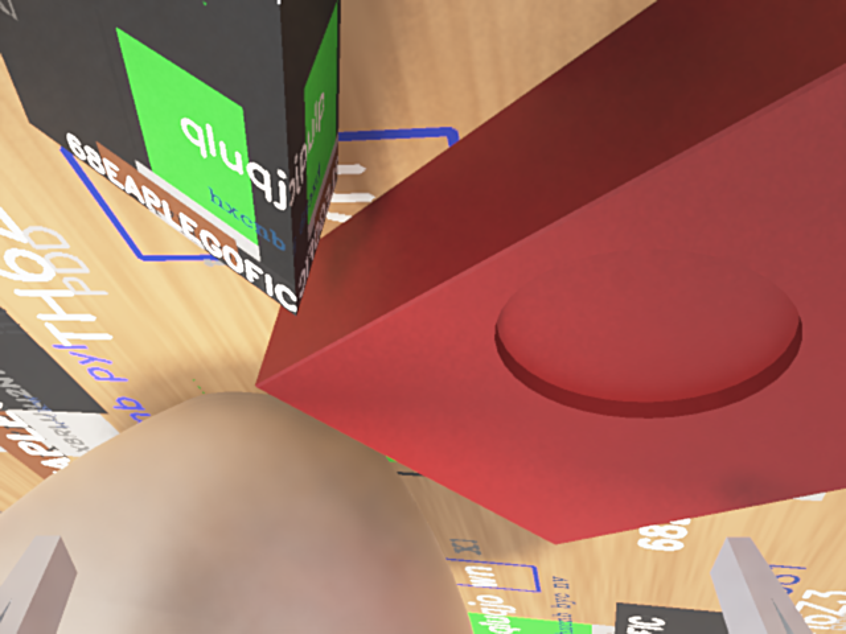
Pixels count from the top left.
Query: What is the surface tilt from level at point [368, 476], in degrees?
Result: Roughly 54°
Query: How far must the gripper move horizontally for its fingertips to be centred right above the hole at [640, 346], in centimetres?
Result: Roughly 4.2 cm
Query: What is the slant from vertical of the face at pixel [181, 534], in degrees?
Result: Roughly 22°
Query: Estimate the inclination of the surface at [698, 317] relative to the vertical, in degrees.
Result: Roughly 90°
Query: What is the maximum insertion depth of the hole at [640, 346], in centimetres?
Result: Roughly 0.3 cm
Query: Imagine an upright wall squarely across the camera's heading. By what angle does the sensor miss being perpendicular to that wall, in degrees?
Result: Roughly 55°
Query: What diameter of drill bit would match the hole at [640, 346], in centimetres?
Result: Roughly 4.6 cm
